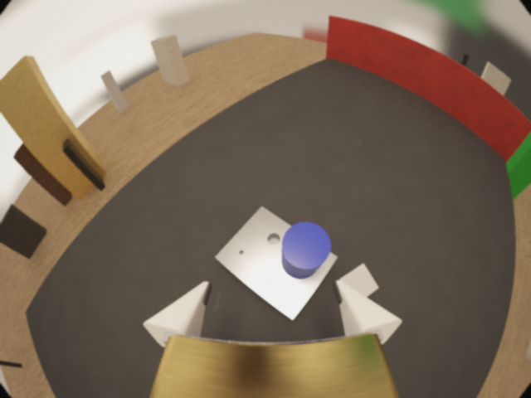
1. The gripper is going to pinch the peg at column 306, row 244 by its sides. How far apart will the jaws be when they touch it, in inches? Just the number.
1.6
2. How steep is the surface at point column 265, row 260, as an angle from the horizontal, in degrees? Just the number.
0
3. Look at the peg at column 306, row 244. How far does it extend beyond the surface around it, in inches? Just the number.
2.1
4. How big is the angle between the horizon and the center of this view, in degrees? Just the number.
58
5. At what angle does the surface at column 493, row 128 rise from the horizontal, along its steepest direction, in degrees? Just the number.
90
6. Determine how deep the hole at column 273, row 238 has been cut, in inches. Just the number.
0.6
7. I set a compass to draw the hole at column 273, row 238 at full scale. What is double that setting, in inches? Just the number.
0.6
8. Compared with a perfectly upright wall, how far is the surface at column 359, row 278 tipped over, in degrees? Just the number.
90
